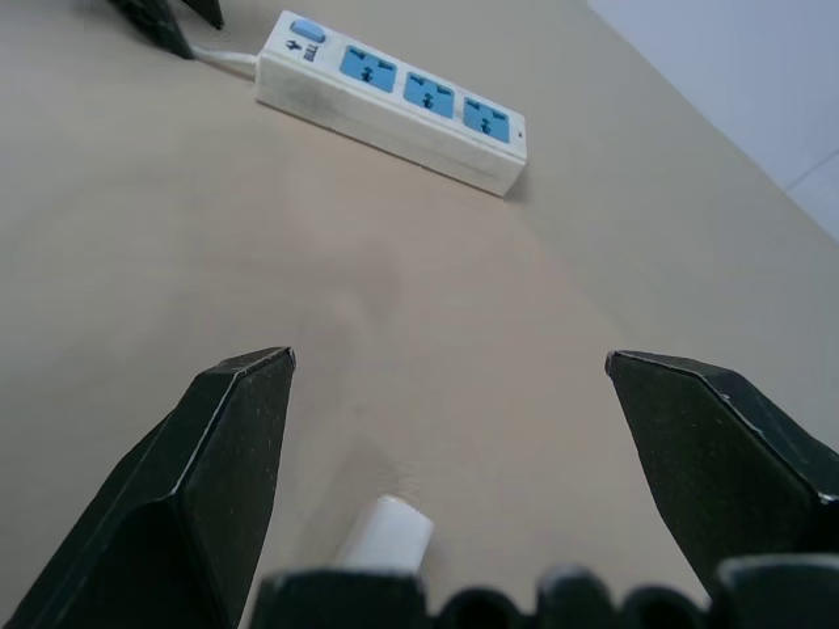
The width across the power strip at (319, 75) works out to 6 cm.
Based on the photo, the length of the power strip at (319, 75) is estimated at 17 cm.
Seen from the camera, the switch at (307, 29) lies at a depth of 30 cm.
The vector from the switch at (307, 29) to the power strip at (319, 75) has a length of 3 cm.
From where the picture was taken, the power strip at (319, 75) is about 29 cm away.
